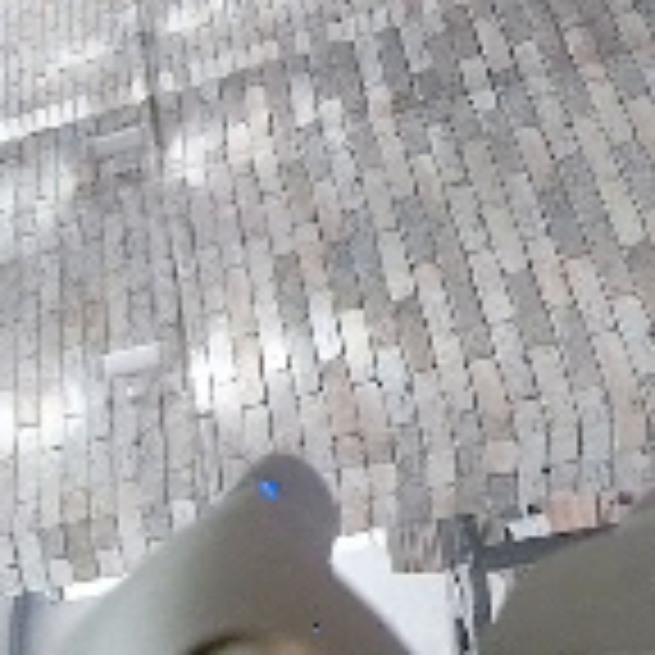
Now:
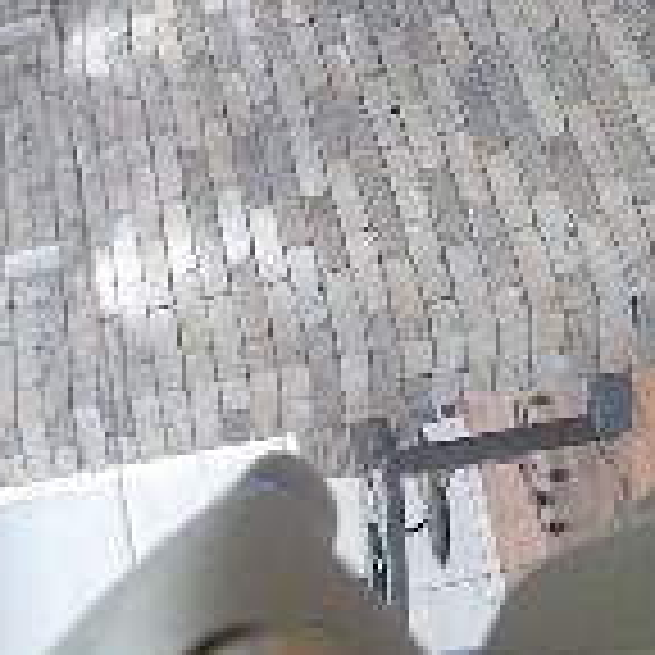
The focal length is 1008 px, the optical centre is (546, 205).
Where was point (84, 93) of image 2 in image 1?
[182, 199]
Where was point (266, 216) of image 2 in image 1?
[356, 317]
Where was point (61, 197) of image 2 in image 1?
[158, 298]
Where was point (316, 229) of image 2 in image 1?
[403, 331]
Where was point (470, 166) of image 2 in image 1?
[552, 270]
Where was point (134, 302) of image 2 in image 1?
[228, 399]
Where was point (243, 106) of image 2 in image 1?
[333, 213]
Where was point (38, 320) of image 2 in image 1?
[136, 416]
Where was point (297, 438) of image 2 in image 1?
[386, 532]
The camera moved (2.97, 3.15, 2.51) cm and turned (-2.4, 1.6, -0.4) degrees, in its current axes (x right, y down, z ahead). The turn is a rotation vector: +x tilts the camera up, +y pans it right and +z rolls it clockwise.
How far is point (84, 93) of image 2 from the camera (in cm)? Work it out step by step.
In image 1: (182, 199)
Lens distortion: small, but non-square pixels can throw off triangulation
Depth ≈ 62.0 cm
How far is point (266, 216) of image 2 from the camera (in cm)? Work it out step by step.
In image 1: (356, 317)
Lens distortion: small, but non-square pixels can throw off triangulation
Depth ≈ 59.3 cm
